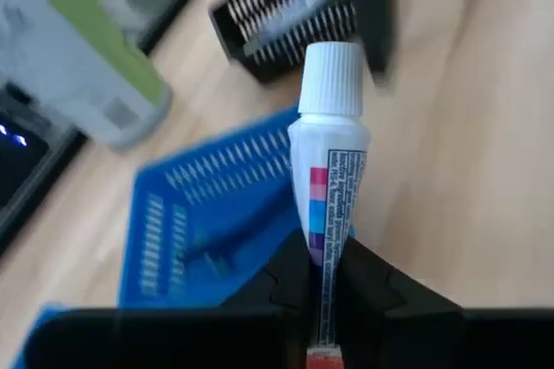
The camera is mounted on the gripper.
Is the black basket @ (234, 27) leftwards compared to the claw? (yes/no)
yes
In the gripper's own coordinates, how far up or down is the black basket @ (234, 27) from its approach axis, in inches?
3.9 in up
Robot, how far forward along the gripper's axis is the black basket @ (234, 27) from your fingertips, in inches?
12.2 in
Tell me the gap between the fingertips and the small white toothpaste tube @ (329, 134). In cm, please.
4.2 cm
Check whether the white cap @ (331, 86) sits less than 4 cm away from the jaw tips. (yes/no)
no
